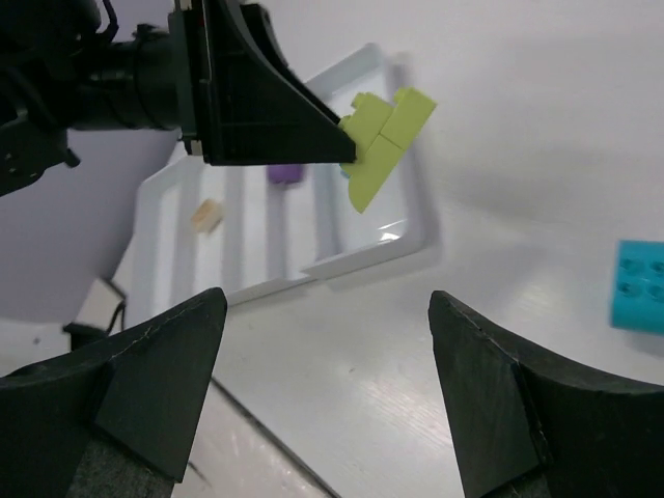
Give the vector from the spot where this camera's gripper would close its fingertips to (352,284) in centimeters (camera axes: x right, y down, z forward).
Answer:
(1.9, 2.4, 30.6)

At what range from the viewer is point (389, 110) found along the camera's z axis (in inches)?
9.52

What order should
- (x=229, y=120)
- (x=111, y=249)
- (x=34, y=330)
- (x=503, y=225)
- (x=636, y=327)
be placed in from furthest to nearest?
1. (x=111, y=249)
2. (x=34, y=330)
3. (x=503, y=225)
4. (x=636, y=327)
5. (x=229, y=120)

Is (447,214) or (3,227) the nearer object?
(447,214)

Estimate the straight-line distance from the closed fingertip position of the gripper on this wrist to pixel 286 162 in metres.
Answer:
0.129

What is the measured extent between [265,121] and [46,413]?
8.20 inches

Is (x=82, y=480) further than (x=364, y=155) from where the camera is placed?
No

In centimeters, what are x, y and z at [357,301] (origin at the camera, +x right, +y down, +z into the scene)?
(1.9, 5.9, 44.5)

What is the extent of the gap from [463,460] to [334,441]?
338mm

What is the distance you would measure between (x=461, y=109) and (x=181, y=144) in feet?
1.846

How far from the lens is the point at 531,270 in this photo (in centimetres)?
35.2

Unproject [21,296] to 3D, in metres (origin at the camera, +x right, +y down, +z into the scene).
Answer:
(-0.560, 0.086, 0.708)

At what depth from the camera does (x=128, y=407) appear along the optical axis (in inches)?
3.27

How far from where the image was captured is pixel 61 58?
0.750 ft

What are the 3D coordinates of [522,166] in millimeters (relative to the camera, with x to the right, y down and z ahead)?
(173, -76, 384)

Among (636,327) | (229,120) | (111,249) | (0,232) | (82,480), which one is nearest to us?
(82,480)

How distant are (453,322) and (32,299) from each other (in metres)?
0.845

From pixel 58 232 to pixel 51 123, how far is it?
57.1 cm

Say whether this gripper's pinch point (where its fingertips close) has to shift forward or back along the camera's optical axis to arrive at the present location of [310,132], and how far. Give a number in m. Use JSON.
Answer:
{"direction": "forward", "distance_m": 0.096}

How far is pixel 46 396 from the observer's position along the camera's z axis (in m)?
0.060

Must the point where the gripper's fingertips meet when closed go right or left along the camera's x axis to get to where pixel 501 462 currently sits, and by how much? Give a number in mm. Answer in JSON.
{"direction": "right", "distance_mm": 37}

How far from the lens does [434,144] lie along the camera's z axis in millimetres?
448

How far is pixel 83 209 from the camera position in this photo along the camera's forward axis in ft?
2.426

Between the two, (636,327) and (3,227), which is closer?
(636,327)

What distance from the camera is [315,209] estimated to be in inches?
18.68

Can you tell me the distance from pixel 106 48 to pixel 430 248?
31.3 centimetres

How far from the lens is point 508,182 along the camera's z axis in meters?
0.387
